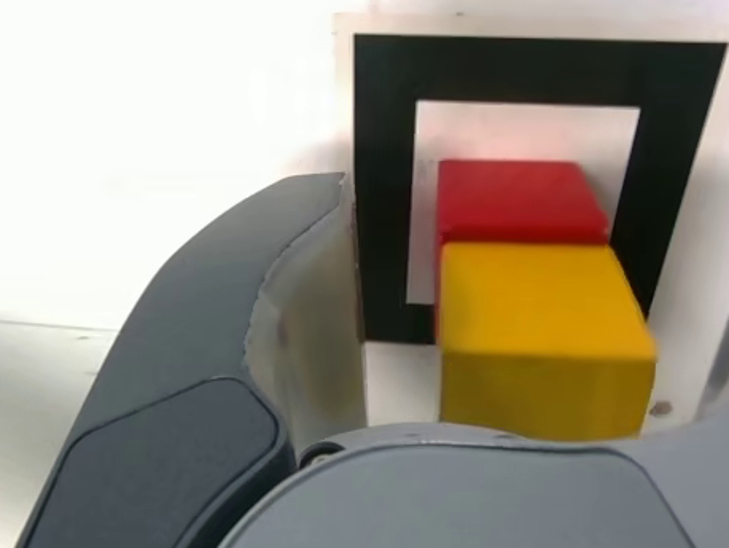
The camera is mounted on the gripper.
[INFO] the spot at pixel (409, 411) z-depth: 24.1 cm.
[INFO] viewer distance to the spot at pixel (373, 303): 21.5 cm.
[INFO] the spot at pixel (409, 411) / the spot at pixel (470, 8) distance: 14.7 cm.
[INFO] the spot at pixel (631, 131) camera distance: 17.4 cm.
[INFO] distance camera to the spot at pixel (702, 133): 17.2 cm.
